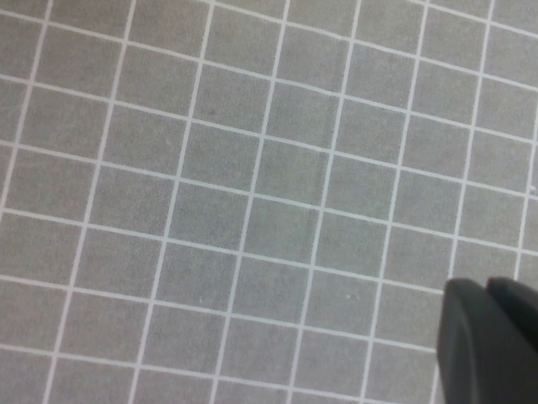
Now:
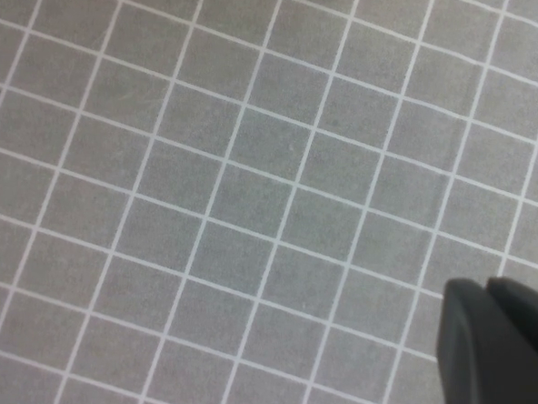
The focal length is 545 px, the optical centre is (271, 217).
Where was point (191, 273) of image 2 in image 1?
[76, 285]
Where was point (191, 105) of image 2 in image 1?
[53, 107]
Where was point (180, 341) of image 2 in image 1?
[74, 357]
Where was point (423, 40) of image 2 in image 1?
[288, 19]
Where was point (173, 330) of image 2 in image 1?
[64, 347]
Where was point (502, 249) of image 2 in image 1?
[386, 218]
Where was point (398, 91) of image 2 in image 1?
[269, 73]
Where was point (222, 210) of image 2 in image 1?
[102, 214]
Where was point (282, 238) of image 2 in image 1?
[170, 235]
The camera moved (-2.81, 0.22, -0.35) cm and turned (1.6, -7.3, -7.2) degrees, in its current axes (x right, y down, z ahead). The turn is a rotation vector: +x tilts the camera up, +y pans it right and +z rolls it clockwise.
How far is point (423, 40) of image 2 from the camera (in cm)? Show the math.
Match in image 1: (288, 19)
Lens distortion: small
With the camera's turn undone = (288, 19) rotated by (-1.6, 7.3, 7.2) degrees = (382, 41)
Disparity in x = 382 − 423 = -41 px
Pixels from centre = 382 − 271 = 111 px
Depth = (focal length × move right − pixels from centre × move ahead) ÷ disparity = (545 × (-2.81) − 111 × (-0.35)) ÷ (-41) = (-1531.45 − (-38.85)) ÷ (-41) = -1492.6 ÷ (-41) = 36.4 cm
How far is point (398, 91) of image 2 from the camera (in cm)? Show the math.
Match in image 1: (269, 73)
Lens distortion: small
With the camera's turn undone = (269, 73) rotated by (-1.6, 7.3, 7.2) degrees = (356, 93)
Disparity in x = 356 − 398 = -42 px
Pixels from centre = 356 − 271 = 85 px
Depth = (focal length × move right − pixels from centre × move ahead) ÷ disparity = (545 × (-2.81) − 85 × (-0.35)) ÷ (-42) = (-1531.45 − (-29.75)) ÷ (-42) = -1501.7 ÷ (-42) = 35.8 cm
